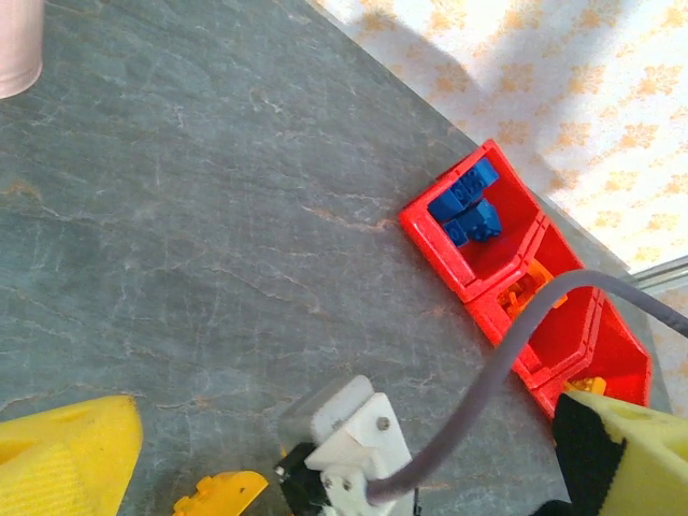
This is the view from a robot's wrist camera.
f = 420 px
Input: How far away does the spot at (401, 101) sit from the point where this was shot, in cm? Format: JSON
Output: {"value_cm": 59.6}
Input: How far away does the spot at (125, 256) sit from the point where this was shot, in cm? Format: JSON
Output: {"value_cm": 29.2}
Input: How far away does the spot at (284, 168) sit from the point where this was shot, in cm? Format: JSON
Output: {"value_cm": 41.2}
